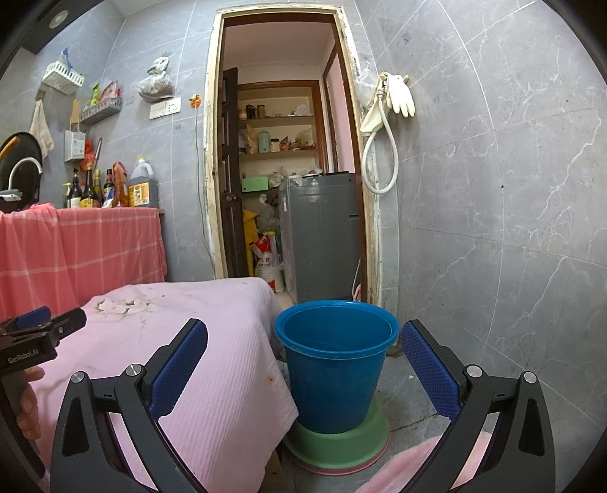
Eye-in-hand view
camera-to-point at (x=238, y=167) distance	69 inches
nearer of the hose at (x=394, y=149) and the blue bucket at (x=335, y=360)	the blue bucket
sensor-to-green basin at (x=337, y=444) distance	17 inches
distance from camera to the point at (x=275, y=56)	69 inches
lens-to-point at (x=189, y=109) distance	33 inches
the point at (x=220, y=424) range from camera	7 inches
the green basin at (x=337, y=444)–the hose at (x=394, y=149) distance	41 inches
